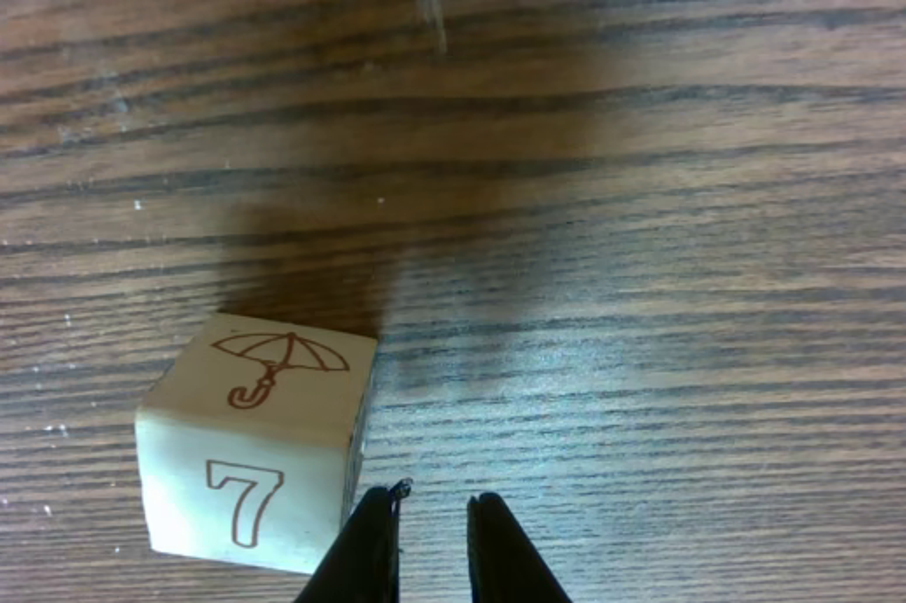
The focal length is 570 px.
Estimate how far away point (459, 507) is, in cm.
12.6
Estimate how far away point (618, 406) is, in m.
0.112
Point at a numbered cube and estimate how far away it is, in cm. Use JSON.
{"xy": [250, 416], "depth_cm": 8.2}
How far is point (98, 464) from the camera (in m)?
0.124
